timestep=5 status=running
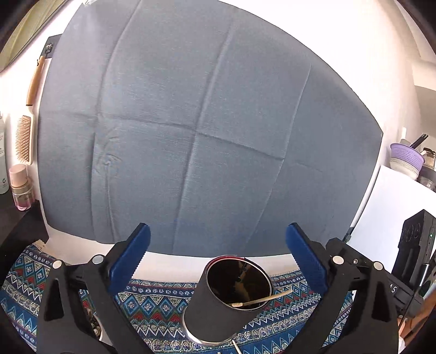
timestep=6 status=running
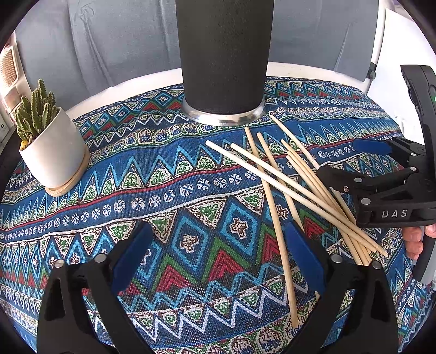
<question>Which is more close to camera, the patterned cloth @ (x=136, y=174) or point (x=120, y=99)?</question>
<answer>the patterned cloth @ (x=136, y=174)</answer>
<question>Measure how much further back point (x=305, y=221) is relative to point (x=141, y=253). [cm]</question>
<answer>approx. 2.8 cm</answer>
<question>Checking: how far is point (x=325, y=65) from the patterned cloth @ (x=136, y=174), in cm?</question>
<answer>approx. 61.4 cm</answer>
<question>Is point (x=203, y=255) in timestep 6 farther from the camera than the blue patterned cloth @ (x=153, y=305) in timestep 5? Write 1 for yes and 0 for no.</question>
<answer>0</answer>
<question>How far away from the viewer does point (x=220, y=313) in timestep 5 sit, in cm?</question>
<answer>approx. 15.5 cm</answer>
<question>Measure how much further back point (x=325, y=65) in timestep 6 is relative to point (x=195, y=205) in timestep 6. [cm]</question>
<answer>approx. 24.9 cm</answer>
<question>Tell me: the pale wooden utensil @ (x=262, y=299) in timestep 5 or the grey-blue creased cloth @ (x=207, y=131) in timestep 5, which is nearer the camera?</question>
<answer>the pale wooden utensil</answer>
